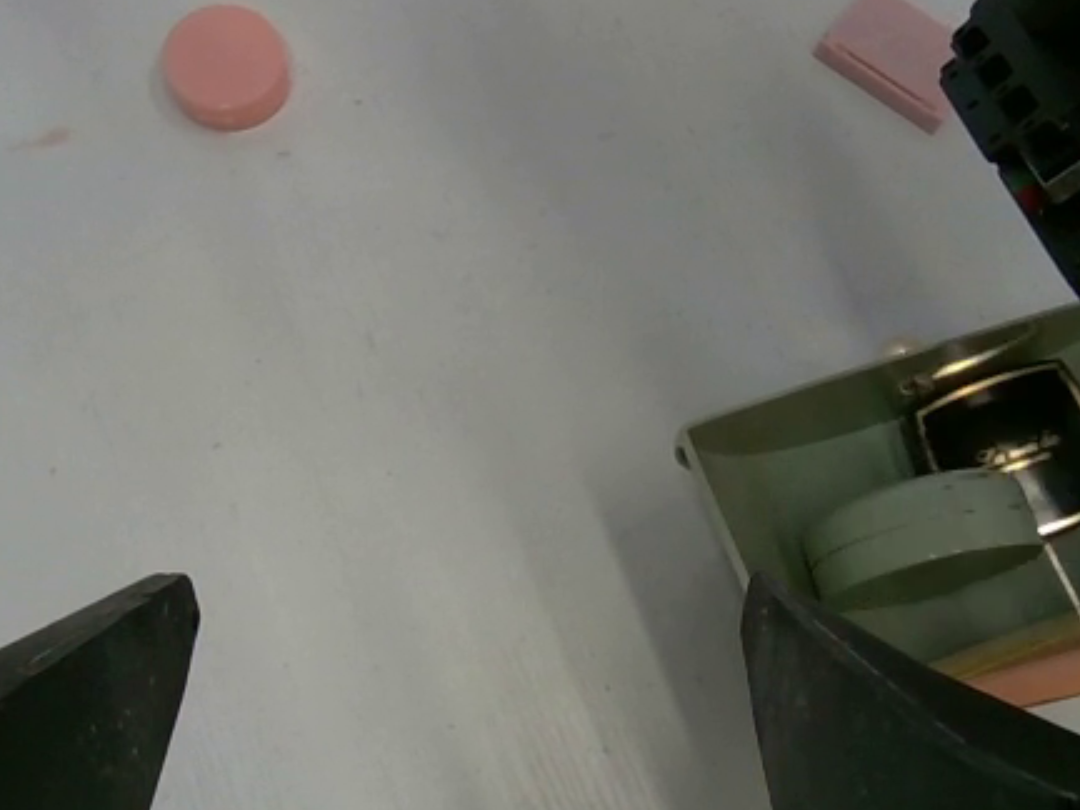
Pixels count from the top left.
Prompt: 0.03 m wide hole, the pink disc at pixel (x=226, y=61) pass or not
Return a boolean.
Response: False

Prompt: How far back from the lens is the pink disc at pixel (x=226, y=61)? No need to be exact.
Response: I'd say 0.44 m.

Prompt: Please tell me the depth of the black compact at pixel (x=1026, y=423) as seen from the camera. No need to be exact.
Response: I'd estimate 0.37 m.

